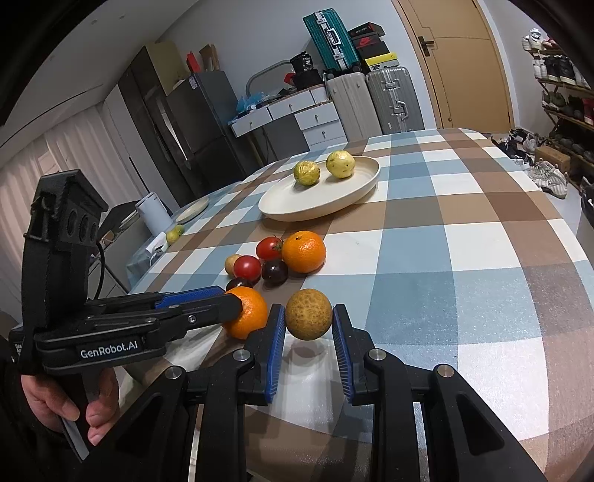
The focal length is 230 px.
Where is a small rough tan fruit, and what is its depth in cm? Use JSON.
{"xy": [308, 312], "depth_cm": 10.6}
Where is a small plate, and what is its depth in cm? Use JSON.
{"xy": [287, 201], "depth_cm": 37.9}
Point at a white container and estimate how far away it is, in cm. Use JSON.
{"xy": [153, 213], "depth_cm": 103.2}
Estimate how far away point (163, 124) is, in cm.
207.1
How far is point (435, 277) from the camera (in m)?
0.160
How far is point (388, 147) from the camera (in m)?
0.455
